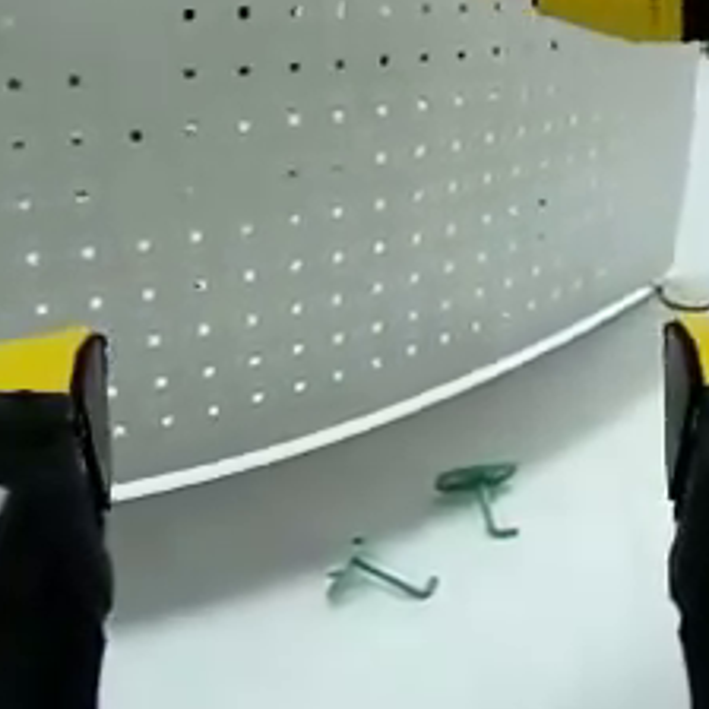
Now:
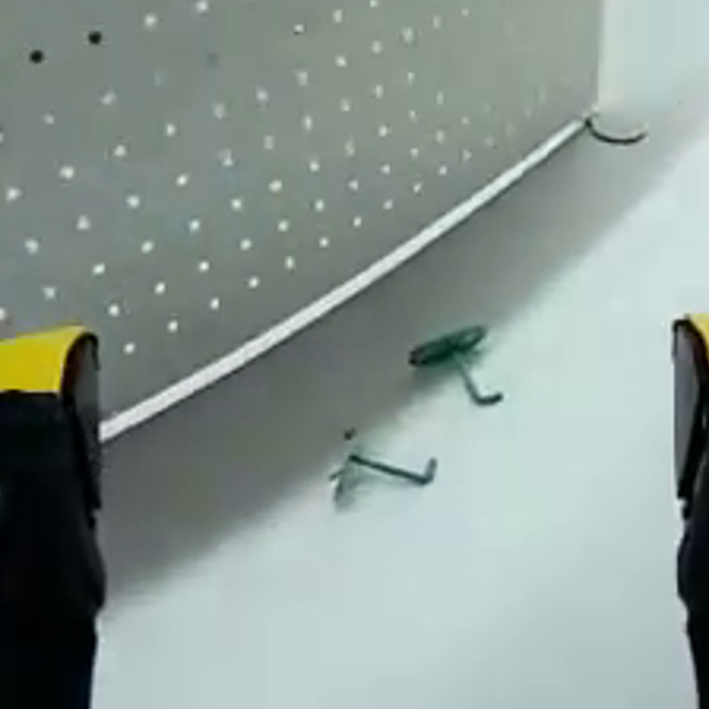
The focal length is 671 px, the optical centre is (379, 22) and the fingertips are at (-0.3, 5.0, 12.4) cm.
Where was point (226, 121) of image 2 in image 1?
[300, 230]
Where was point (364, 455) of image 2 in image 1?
[368, 561]
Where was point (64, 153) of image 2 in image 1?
[144, 227]
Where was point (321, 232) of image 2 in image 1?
[374, 353]
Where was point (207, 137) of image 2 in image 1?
[280, 241]
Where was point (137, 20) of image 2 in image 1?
[232, 123]
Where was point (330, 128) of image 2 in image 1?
[399, 255]
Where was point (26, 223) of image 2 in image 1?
[96, 281]
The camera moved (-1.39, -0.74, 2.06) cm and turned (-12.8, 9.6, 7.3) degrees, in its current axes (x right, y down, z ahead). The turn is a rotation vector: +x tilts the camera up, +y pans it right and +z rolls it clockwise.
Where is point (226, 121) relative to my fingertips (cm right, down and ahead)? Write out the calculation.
Same point in image 1: (300, 230)
Lens distortion: too large to triangulate
Depth by eye: about 30.5 cm
Right of the camera: about -7.2 cm
Down from the camera: about 4.7 cm
From the fingertips = (right, down, depth) - fingertips = (-7.2, 4.7, 30.5) - (-0.3, 5.0, 12.4) = (-6.9, -0.3, 18.1) cm
Between the fingers? no
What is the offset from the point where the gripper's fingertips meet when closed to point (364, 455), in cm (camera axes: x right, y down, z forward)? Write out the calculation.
Same point in image 1: (368, 561)
Lens distortion: too large to triangulate
Depth by eye: about 27.4 cm
Right of the camera: about -0.7 cm
Down from the camera: about 20.8 cm
From the fingertips = (right, down, depth) - fingertips = (-0.7, 20.8, 27.4) - (-0.3, 5.0, 12.4) = (-0.4, 15.8, 15.0) cm
Between the fingers? no
